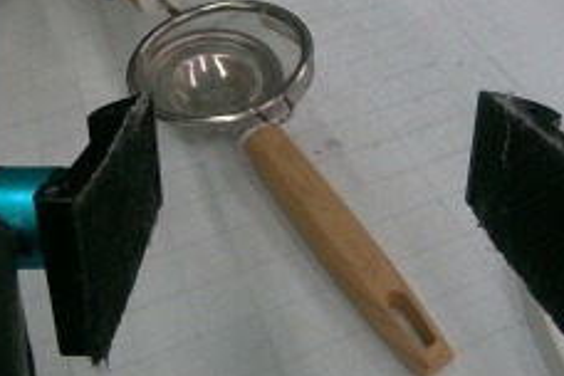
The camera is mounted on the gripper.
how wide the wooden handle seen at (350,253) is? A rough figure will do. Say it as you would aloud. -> two centimetres
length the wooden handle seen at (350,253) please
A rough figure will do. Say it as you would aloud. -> twelve centimetres
